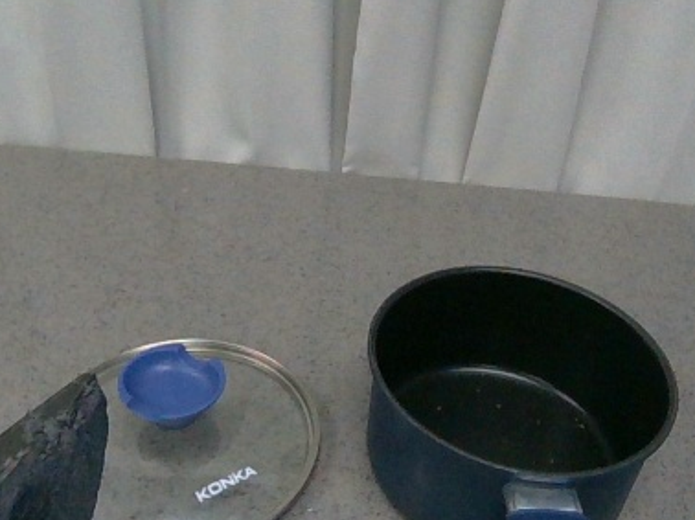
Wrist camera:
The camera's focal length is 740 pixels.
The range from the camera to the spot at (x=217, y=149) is 763 millimeters.
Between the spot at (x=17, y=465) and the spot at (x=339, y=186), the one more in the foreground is the spot at (x=17, y=465).
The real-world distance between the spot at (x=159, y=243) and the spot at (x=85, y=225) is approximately 73 millimeters.
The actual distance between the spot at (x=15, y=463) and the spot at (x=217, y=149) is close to 706 millimeters.
